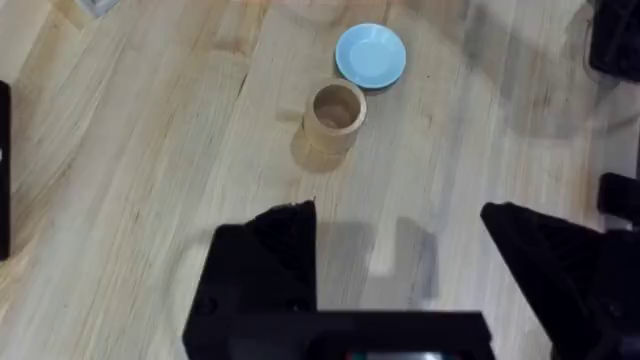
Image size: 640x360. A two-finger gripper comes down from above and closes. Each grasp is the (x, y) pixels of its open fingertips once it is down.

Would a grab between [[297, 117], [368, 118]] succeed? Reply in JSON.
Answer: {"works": true}

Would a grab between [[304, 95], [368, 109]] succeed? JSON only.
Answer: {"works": true}

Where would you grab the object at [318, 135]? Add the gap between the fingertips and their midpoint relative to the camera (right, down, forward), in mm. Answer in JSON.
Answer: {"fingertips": [[295, 108], [370, 129]], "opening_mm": 78, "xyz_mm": [16, -65, 364]}

